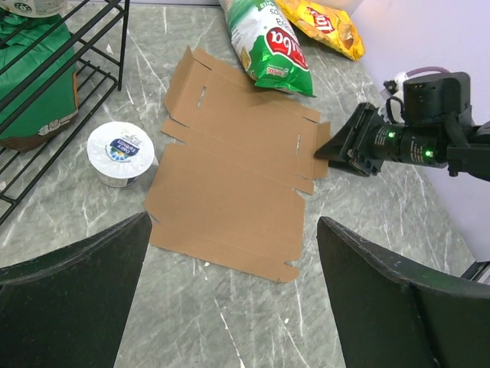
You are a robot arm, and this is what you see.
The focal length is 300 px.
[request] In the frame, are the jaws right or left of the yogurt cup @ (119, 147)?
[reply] right
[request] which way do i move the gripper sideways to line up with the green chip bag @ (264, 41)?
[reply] right
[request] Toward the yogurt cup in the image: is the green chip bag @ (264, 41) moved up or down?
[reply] down
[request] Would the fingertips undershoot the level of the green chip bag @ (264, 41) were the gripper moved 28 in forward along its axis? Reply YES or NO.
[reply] NO
